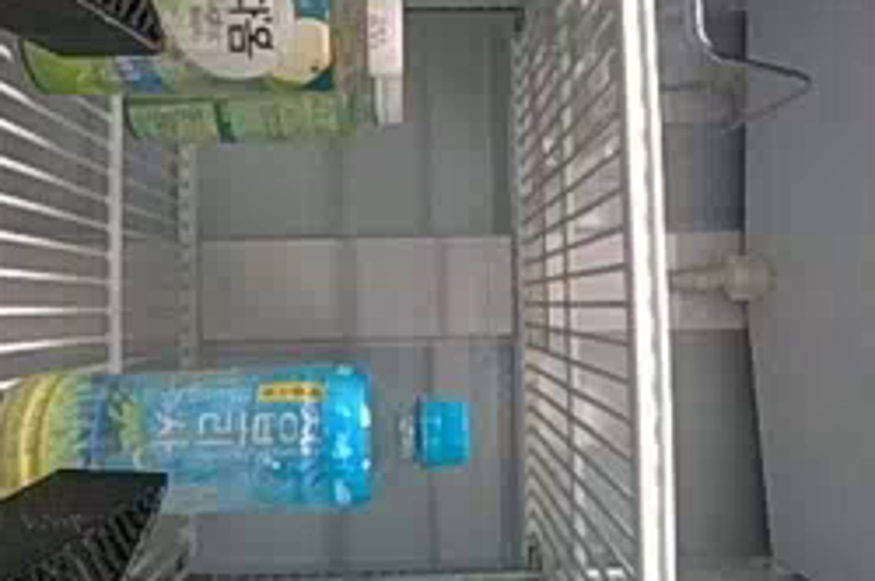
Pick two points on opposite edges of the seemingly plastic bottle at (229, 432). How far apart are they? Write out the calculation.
Real span ≈ 5.9 cm
Endpoints: (228, 371), (232, 507)
Apparent span = √((232 − 228)² + (507 − 371)²) = 136 px
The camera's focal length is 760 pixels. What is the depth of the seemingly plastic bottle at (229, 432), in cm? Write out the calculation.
Distance = focal length × real span / apparent span = 760 × 5.9 / 136 = 33.0 cm
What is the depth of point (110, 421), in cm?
32.6
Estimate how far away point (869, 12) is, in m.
0.475
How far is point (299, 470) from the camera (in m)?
0.325
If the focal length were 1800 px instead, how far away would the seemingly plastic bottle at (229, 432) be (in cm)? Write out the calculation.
Distance = focal length × real span / apparent span = 1800 × 5.9 / 136 = 78.1 cm
